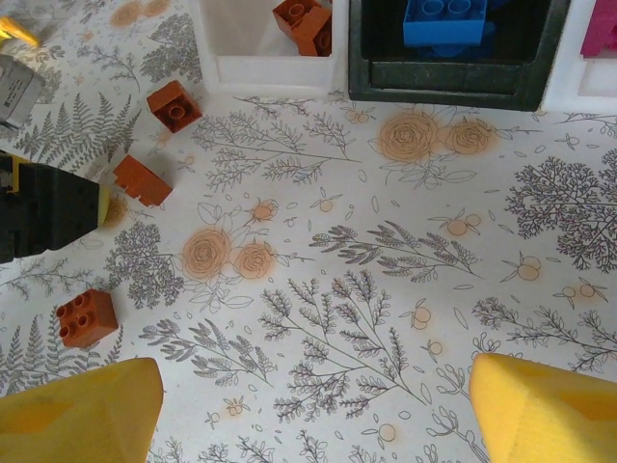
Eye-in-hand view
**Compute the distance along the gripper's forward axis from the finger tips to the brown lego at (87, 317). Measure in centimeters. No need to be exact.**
15

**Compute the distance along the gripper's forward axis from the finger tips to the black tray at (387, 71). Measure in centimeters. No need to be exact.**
20

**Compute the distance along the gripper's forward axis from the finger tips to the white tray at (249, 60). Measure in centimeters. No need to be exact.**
24

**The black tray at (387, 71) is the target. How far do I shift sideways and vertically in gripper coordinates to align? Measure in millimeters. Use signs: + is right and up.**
(+50, +62)

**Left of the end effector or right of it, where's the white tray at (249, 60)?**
left

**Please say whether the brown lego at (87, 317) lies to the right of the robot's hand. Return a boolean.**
False

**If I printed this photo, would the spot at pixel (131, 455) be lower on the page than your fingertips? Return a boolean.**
True

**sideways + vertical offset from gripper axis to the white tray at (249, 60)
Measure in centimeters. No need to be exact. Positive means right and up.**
(-5, +7)

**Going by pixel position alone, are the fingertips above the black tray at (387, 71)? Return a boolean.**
False

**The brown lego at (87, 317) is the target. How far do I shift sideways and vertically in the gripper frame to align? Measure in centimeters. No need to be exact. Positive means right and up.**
(-16, -10)

